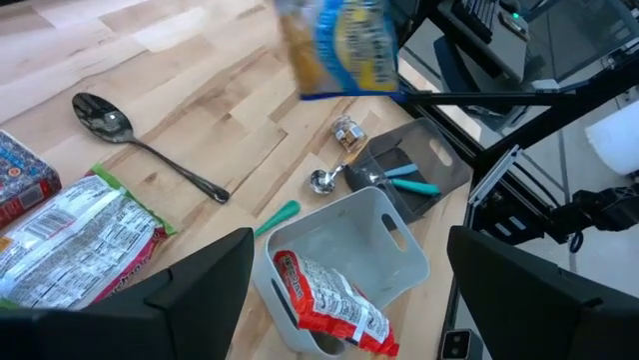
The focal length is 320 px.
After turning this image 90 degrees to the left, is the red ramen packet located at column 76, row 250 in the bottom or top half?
bottom
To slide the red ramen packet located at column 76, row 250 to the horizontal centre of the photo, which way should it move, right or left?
right
